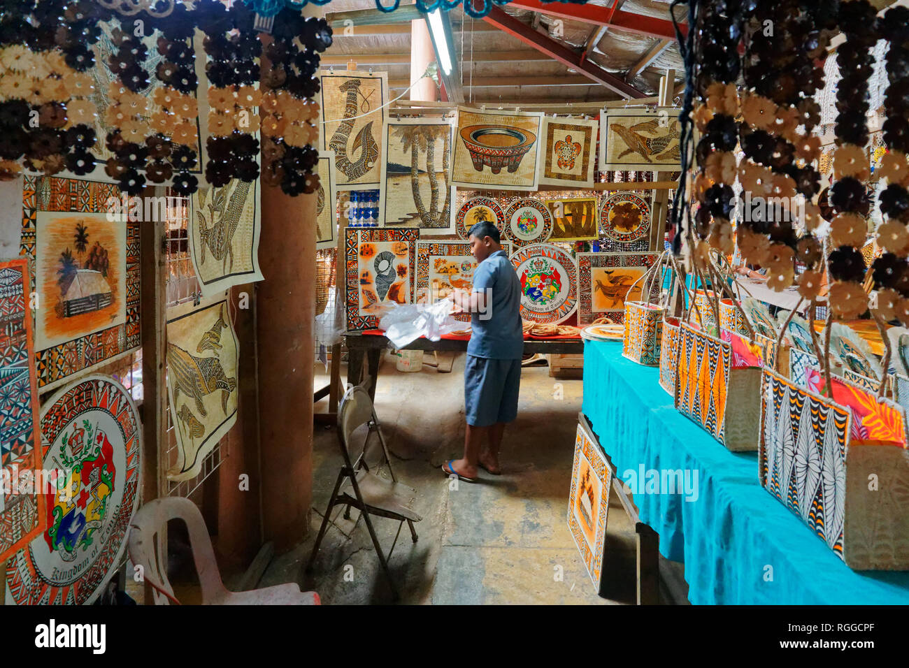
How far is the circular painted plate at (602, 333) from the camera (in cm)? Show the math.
Edges: (580, 331), (623, 333)
Actual span ≈ 29.0 cm
Span in pixels = √((623 - 580)² + (333 - 331)²) = 43 px
Focal length ≈ 560 px
Depth = focal length × actual span / span in pixels = 560 × 29.0 / 43 = 377.7 cm
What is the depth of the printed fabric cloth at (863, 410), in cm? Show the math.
Edges: (808, 387), (906, 431)
Actual span ≈ 27.6 cm
Span in pixels = √((906 - 808)² + (431 - 387)²) = 107 px
Depth = focal length × actual span / span in pixels = 560 × 27.6 / 107 = 144.4 cm
